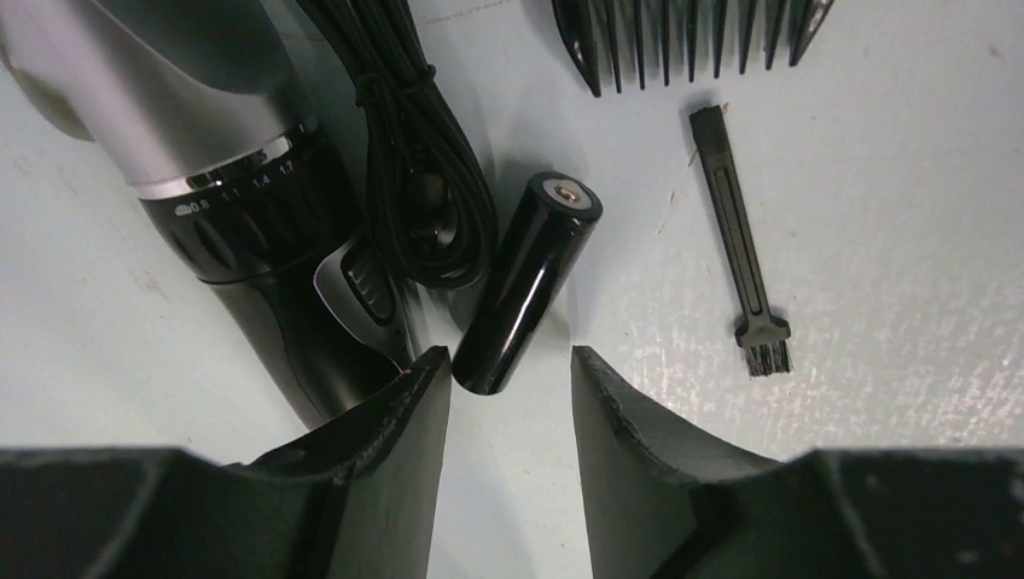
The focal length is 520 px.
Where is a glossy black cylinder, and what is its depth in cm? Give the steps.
Location: (531, 278)
Endpoints: (493, 270), (552, 300)
Size in pixels = sqrt((552 - 493)**2 + (300 - 270)**2) = 66 px
True size ~ 1.6 cm
Depth = focal length * true size / size in pixels = 520 * 1.6 / 66 = 12.6 cm
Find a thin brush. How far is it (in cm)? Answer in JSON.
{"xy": [739, 247], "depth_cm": 12.6}
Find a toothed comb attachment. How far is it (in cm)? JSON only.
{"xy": [688, 36], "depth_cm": 9.8}
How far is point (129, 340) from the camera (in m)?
0.19
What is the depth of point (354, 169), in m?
0.13
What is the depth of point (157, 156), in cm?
9.3
